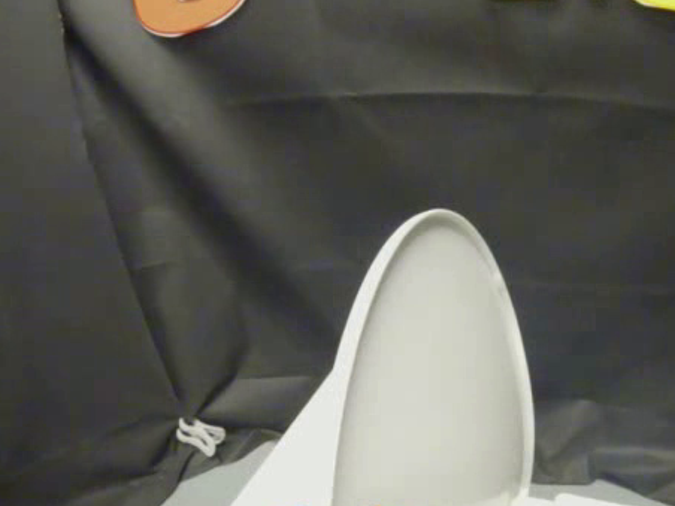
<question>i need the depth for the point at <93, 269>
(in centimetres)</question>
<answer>The camera is 97.1 centimetres from the point at <93, 269>.</answer>
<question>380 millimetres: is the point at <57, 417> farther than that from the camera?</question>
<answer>yes</answer>
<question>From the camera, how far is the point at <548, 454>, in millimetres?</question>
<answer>Roughly 1037 millimetres from the viewpoint.</answer>
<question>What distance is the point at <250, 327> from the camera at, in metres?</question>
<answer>1.178 metres from the camera.</answer>
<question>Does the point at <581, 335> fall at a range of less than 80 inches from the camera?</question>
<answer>yes</answer>
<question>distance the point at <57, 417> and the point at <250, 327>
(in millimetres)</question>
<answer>About 546 millimetres, straight-line.</answer>
